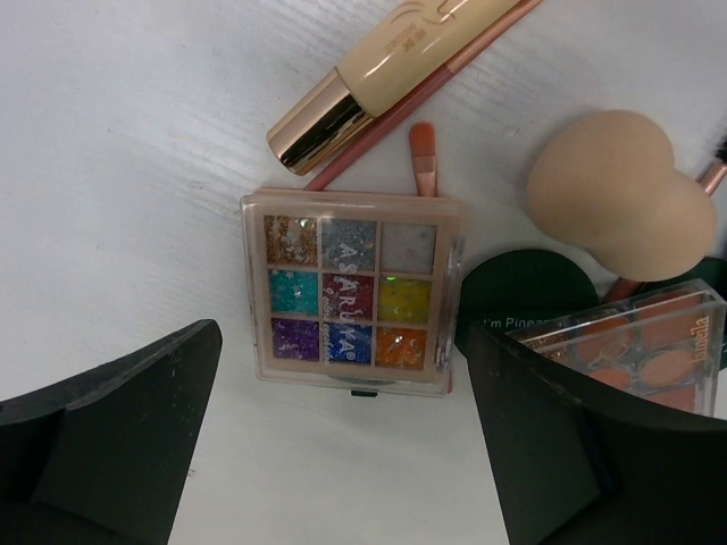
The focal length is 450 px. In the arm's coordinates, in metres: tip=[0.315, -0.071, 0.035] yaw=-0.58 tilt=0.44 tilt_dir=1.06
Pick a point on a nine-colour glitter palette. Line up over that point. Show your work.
Nine-colour glitter palette: pixel (354, 293)
Spot straight below the gripper: (344, 316)
Gap right in the image ≈ 0.003 m
Gap up in the image ≈ 0.009 m
Image right, in the arm's axes = (cos(yaw), sin(yaw)) = (cos(-0.58), sin(-0.58)) = (0.836, -0.548)
Image up, in the arm's axes = (-sin(yaw), cos(yaw)) = (0.548, 0.836)
Move = gap right × image right + gap up × image up = 0.003 × (0.836, -0.548) + 0.009 × (0.548, 0.836) = (0.007, 0.006) m
Goal = tip + move = (0.315, -0.071) + (0.007, 0.006) = (0.322, -0.065) m
Length of the move = √(0.007² + 0.006²) = 0.009 m
Lined up already (within 0.02 m)? 0.009 < 0.02, so yes
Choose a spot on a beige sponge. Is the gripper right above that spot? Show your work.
Beige sponge: pixel (619, 211)
Spot straight below the gripper: (344, 316)
Gap right in the image ≈ 0.073 m
Gap up in the image ≈ 0.047 m
Image right, in the arm's axes = (cos(yaw), sin(yaw)) = (cos(-0.58), sin(-0.58)) = (0.836, -0.548)
Image up, in the arm's axes = (-sin(yaw), cos(yaw)) = (0.548, 0.836)
Move = gap right × image right + gap up × image up = 0.073 × (0.836, -0.548) + 0.047 × (0.548, 0.836) = (0.087, -0.001) m
Goal = tip + move = (0.315, -0.071) + (0.087, -0.001) = (0.402, -0.072) m
Length of the move = √(0.087² + (-0.001)²) = 0.087 m
Lined up (within 0.02 m)? 0.087 ≥ 0.02, so no
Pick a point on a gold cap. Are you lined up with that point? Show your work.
Gold cap: pixel (323, 123)
Spot straight below the gripper: (344, 316)
Gap right in the image ≈ -0.005 m
Gap up in the image ≈ 0.066 m
Image right, in the arm's axes = (cos(yaw), sin(yaw)) = (cos(-0.58), sin(-0.58)) = (0.836, -0.548)
Image up, in the arm's axes = (-sin(yaw), cos(yaw)) = (0.548, 0.836)
Move = gap right × image right + gap up × image up = -0.005 × (0.836, -0.548) + 0.066 × (0.548, 0.836) = (0.032, 0.058) m
Goal = tip + move = (0.315, -0.071) + (0.032, 0.058) = (0.347, -0.013) m
Length of the move = √(0.032² + 0.058²) = 0.066 m
Lined up (within 0.02 m)? 0.066 ≥ 0.02, so no
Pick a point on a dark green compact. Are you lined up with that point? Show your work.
Dark green compact: pixel (520, 293)
Spot straight below the gripper: (344, 316)
Gap right in the image ≈ 0.061 m
Gap up in the image ≈ 0.010 m
Image right, in the arm's axes = (cos(yaw), sin(yaw)) = (cos(-0.58), sin(-0.58)) = (0.836, -0.548)
Image up, in the arm's axes = (-sin(yaw), cos(yaw)) = (0.548, 0.836)
Move = gap right × image right + gap up × image up = 0.061 × (0.836, -0.548) + 0.010 × (0.548, 0.836) = (0.056, -0.025) m
Goal = tip + move = (0.315, -0.071) + (0.056, -0.025) = (0.371, -0.096) m
Length of the move = √(0.056² + (-0.025)²) = 0.061 m
Lined up (within 0.02 m)? 0.061 ≥ 0.02, so no
